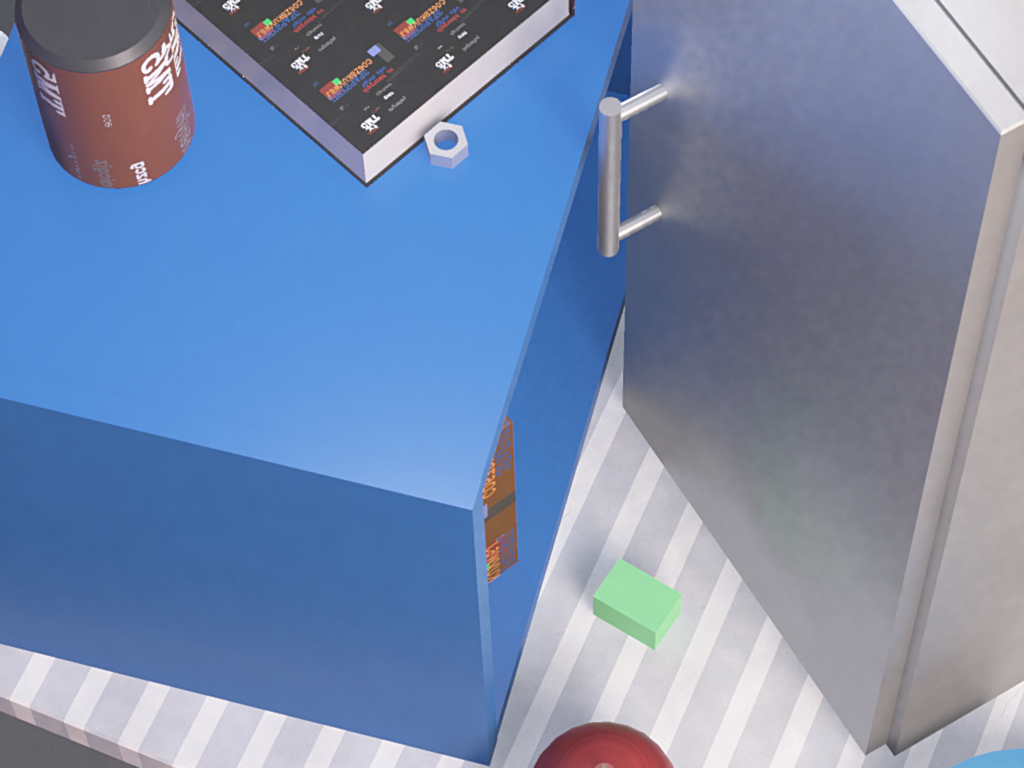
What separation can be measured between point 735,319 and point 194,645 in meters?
0.36

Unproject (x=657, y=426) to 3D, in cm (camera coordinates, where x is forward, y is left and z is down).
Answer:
(179.5, -8.4, 2.4)

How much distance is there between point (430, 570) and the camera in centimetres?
152.6

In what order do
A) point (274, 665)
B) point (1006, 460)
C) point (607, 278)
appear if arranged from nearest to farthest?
1. point (1006, 460)
2. point (274, 665)
3. point (607, 278)

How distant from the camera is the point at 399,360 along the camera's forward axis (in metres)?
1.49

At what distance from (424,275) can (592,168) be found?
0.41 meters

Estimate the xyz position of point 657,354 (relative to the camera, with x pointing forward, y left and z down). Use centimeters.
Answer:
(172.5, -8.0, -1.6)

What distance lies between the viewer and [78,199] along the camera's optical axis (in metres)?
1.54

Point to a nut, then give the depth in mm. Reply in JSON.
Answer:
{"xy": [446, 135], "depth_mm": 1547}

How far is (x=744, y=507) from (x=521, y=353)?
264 mm

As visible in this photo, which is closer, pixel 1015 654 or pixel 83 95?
pixel 83 95

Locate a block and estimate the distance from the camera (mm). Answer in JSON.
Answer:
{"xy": [637, 604], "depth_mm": 1758}

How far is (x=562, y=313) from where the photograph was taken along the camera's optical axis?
6.095ft

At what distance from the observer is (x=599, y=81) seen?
1.57 m

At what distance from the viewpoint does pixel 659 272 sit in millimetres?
1649

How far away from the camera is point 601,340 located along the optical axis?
184.9cm

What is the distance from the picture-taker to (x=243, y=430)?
1.48 m

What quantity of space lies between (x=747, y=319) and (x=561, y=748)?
0.27m
